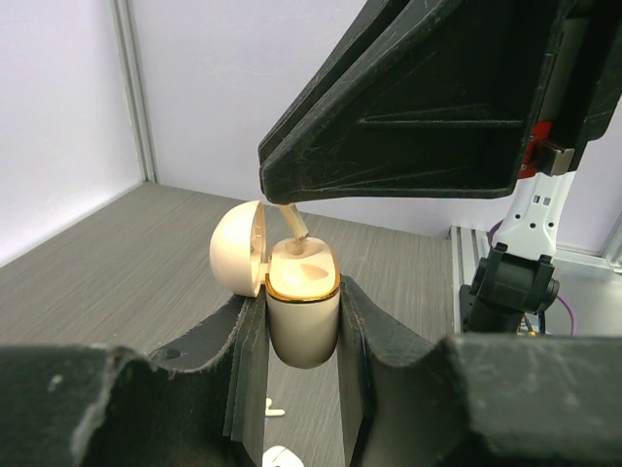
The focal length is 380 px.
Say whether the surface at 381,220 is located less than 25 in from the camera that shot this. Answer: No
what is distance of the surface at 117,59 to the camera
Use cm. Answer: 79.0 cm
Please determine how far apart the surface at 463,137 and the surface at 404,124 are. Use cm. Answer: 2.1 cm
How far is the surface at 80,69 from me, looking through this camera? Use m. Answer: 0.712 m
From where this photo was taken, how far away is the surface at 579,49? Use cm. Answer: 10.5 cm
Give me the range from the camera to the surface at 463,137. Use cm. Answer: 12.1 cm
